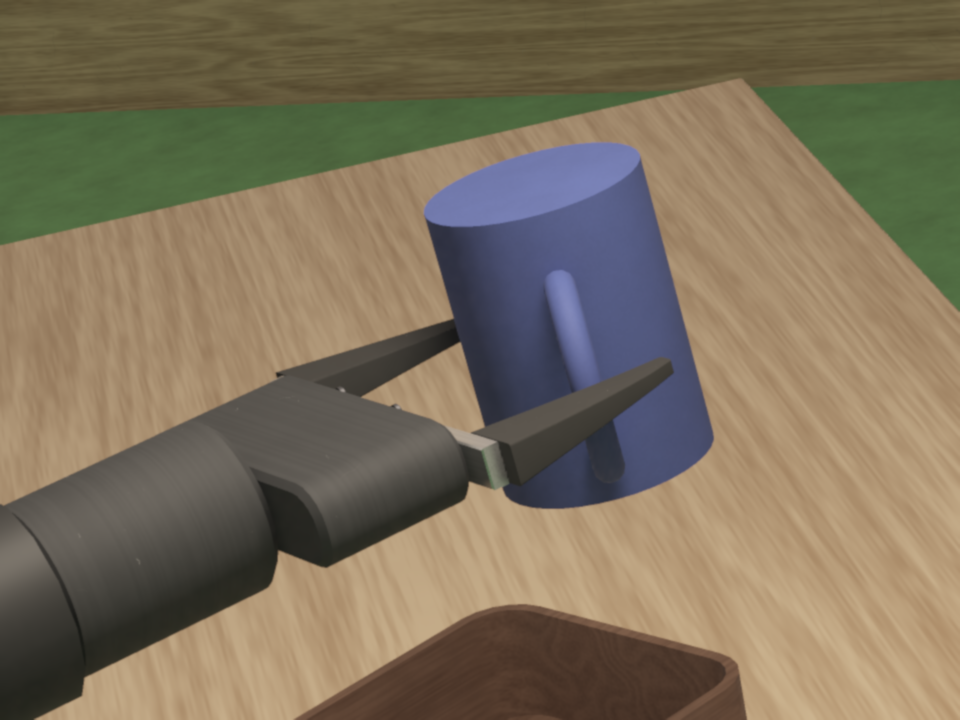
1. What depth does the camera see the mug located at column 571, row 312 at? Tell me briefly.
In camera coordinates, the mug located at column 571, row 312 has a depth of 1.12 meters.
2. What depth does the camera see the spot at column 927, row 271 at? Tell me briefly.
In camera coordinates, the spot at column 927, row 271 has a depth of 3.72 meters.
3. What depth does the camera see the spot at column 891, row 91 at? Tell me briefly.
In camera coordinates, the spot at column 891, row 91 has a depth of 4.27 meters.
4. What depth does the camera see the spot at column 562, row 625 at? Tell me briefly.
In camera coordinates, the spot at column 562, row 625 has a depth of 1.55 meters.
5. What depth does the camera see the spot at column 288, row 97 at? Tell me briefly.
In camera coordinates, the spot at column 288, row 97 has a depth of 4.64 meters.
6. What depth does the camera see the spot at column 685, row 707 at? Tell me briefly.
In camera coordinates, the spot at column 685, row 707 has a depth of 1.46 meters.
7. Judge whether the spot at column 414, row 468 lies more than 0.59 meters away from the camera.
yes
